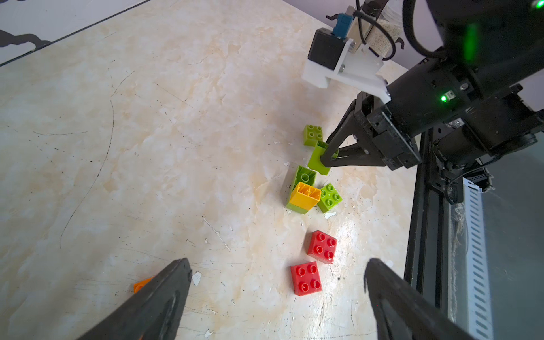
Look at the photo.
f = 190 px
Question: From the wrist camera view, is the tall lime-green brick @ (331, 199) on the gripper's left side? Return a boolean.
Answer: False

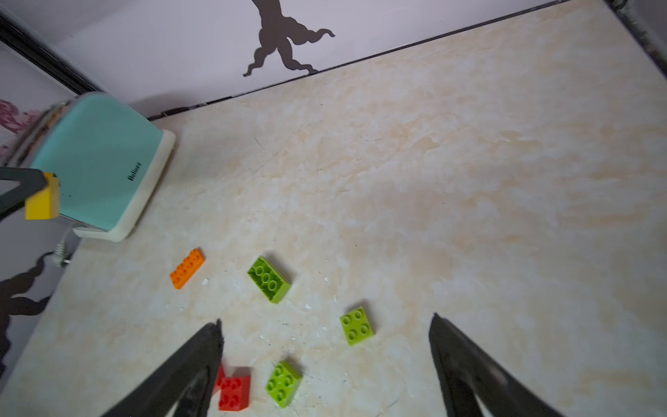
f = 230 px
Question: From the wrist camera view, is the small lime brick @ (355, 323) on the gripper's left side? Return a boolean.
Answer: False

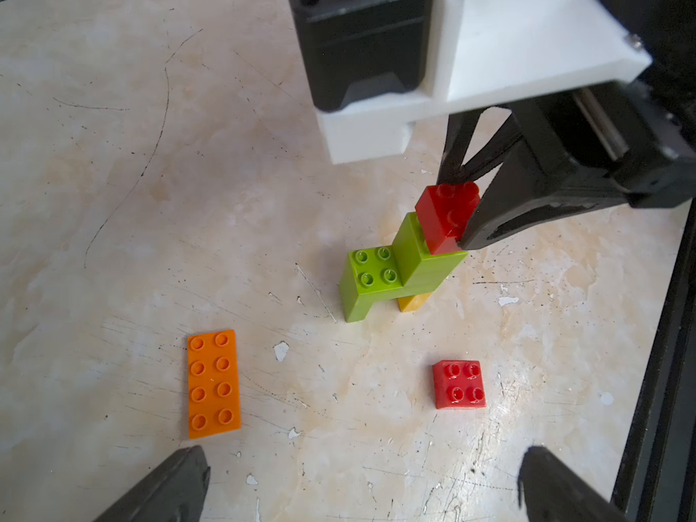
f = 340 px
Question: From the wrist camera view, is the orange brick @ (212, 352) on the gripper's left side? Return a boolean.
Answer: True

